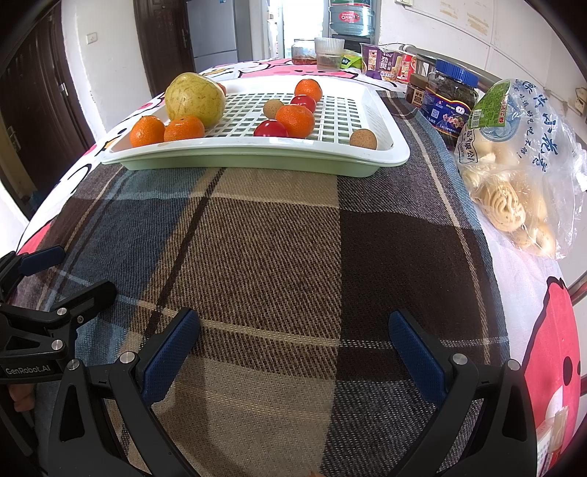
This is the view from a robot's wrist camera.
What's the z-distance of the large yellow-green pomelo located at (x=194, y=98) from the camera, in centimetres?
Estimated at 17.9 cm.

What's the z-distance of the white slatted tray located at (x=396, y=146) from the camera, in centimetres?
Estimated at 15.3 cm.

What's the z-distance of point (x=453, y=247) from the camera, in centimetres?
Estimated at 13.7 cm.

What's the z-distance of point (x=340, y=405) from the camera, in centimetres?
Estimated at 8.4 cm.

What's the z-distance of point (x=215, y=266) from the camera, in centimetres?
Estimated at 13.0 cm.

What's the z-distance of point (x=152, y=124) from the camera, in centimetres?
Estimated at 18.5 cm.

